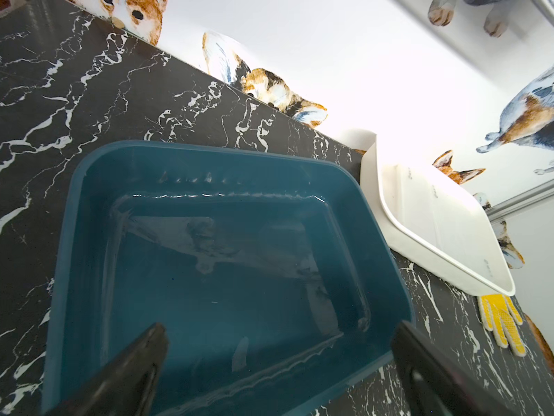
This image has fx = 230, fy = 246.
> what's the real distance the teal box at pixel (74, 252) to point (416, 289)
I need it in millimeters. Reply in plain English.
Measured in 3D, the distance from the teal box at pixel (74, 252) to point (416, 289) is 491 mm.
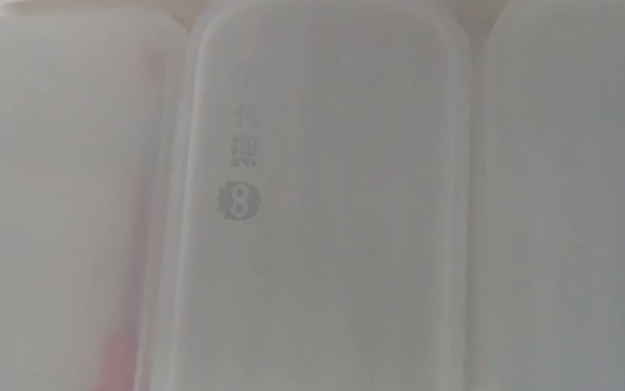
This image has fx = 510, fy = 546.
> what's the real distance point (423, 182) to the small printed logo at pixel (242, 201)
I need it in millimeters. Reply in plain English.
Measured in 3D, the distance from point (423, 182) to the small printed logo at pixel (242, 201) is 44 mm.
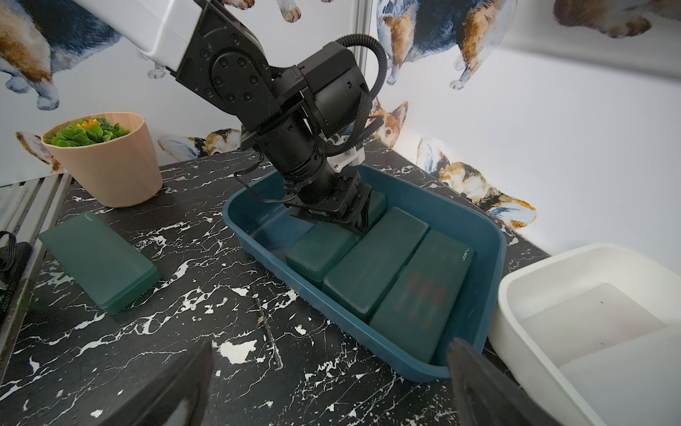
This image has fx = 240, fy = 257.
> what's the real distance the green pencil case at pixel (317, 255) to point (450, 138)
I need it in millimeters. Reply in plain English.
Measured in 3D, the distance from the green pencil case at pixel (317, 255) to point (450, 138) is 419 mm.
